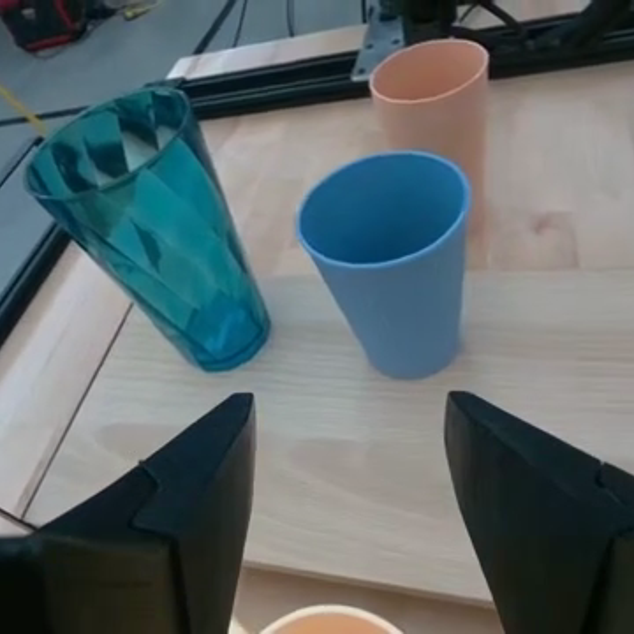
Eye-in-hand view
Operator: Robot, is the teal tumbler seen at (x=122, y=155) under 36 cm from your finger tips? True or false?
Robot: True.
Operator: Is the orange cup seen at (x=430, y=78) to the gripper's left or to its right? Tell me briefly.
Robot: Right.
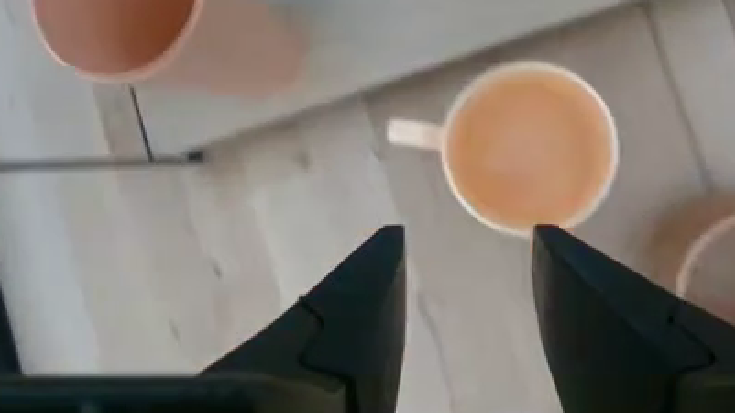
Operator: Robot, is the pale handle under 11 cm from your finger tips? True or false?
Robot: False.
